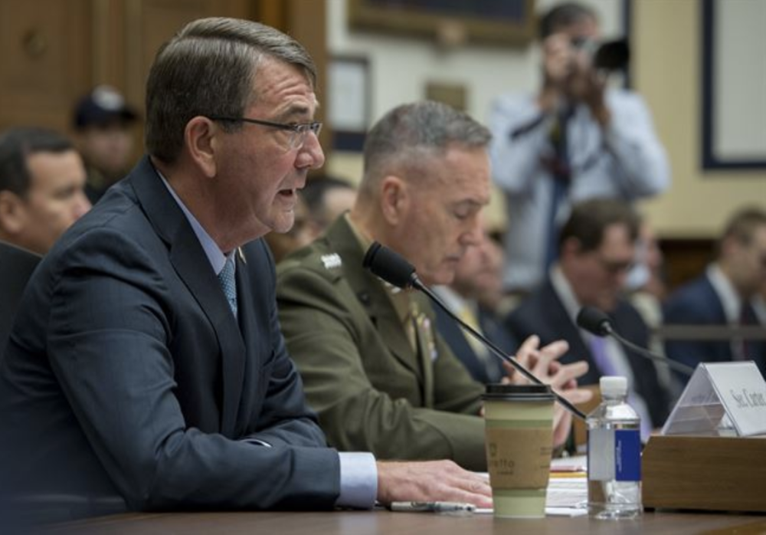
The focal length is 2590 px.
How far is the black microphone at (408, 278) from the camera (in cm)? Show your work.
Edges: (364, 259), (586, 415)
Physical size across the view: about 39.1 cm
Apparent size = sqrt((586 - 364)^2 + (415 - 259)^2) = 271 px
Depth = focal length * physical size / apparent size = 2590 * 39.1 / 271 = 373.7 cm
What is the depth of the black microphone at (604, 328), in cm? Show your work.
Edges: (578, 312), (694, 370)
Physical size across the view: about 23.7 cm
Apparent size = sqrt((694 - 578)^2 + (370 - 312)^2) = 130 px
Depth = focal length * physical size / apparent size = 2590 * 23.7 / 130 = 472.2 cm
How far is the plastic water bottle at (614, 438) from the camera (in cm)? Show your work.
Edges: (615, 376), (614, 519)
Physical size across the view: about 17.3 cm
Apparent size = sqrt((615 - 614)^2 + (519 - 376)^2) = 143 px
Depth = focal length * physical size / apparent size = 2590 * 17.3 / 143 = 313.3 cm
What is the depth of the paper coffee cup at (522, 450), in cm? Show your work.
Edges: (518, 384), (518, 517)
Physical size across the view: about 15.3 cm
Apparent size = 517 - 384 = 133 px
Depth = focal length * physical size / apparent size = 2590 * 15.3 / 133 = 297.9 cm
